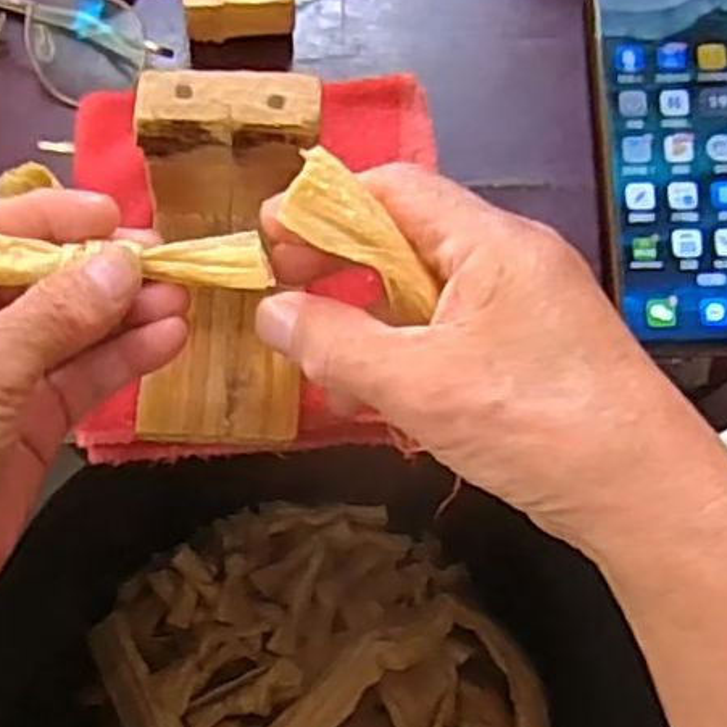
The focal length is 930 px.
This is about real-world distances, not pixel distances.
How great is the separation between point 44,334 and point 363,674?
34.9 centimetres

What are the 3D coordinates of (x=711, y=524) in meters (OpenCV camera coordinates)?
(0.085, 0.042, 0.239)

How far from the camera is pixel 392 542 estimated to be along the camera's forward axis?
595 millimetres

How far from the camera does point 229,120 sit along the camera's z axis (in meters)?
0.312

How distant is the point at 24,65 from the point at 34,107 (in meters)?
0.017

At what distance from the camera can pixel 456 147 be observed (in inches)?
16.55

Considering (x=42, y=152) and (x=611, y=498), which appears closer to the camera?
(x=611, y=498)

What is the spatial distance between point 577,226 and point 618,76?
0.206 ft

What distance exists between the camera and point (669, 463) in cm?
24.2

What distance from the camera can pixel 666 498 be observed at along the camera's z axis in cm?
24.1

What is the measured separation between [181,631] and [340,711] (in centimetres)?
11.1

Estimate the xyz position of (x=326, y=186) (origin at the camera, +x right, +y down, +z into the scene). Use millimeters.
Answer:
(-12, -46, 264)

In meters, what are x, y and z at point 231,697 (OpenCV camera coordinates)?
(-0.080, 0.203, 0.532)

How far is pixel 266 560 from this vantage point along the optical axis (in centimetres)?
57.1

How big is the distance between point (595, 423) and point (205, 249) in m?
0.135

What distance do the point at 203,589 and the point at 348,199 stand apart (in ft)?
1.136

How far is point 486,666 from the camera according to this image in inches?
22.63

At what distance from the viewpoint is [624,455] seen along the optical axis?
0.242 metres

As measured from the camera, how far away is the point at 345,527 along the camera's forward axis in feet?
1.904
